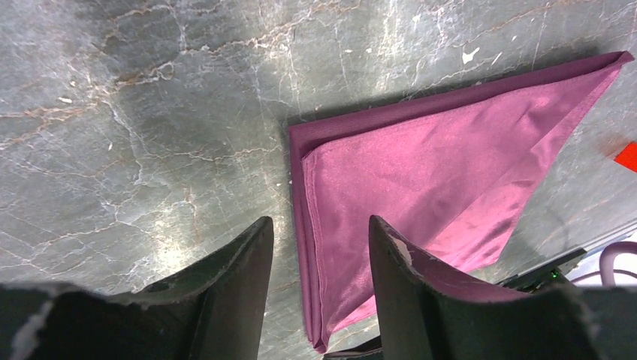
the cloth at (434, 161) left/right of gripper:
right
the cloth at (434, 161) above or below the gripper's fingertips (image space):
above
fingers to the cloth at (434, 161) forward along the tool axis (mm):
63
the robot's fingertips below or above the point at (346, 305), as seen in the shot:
above
